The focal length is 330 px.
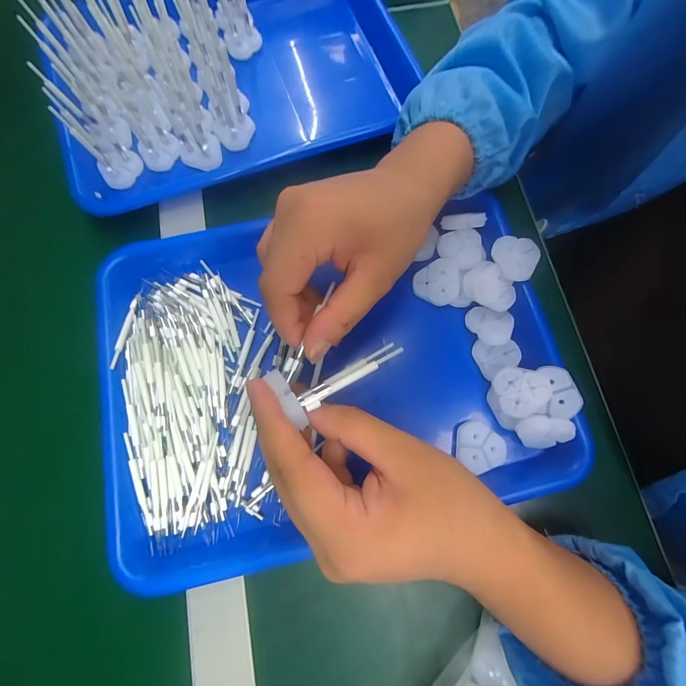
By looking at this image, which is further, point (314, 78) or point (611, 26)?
point (314, 78)

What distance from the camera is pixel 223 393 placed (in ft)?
0.83

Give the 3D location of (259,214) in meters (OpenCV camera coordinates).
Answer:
(-0.085, -0.130, 0.339)

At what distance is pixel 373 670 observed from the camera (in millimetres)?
229

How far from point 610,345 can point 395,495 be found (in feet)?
0.85

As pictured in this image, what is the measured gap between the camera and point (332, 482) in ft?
0.50

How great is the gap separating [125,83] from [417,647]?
0.52 meters

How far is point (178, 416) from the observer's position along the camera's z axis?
24.0cm

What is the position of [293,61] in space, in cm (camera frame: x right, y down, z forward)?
(-5.3, -30.3, 36.0)

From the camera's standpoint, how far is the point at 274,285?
17.4 cm

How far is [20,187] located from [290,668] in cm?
77.2

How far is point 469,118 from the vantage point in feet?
0.74

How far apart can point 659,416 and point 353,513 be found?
0.911 ft

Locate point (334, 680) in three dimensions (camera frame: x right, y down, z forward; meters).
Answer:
(-0.006, 0.225, 0.224)

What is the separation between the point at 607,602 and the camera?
6.89 inches

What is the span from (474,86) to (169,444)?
0.32 meters

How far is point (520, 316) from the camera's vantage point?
0.27 meters

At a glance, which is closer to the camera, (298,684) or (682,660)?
(682,660)

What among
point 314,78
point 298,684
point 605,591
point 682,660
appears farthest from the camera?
point 314,78

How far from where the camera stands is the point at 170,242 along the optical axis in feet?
0.89

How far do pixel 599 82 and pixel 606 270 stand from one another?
14.2cm

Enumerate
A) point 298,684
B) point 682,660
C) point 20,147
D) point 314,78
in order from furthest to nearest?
point 20,147
point 314,78
point 298,684
point 682,660

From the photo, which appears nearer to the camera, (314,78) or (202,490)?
(202,490)
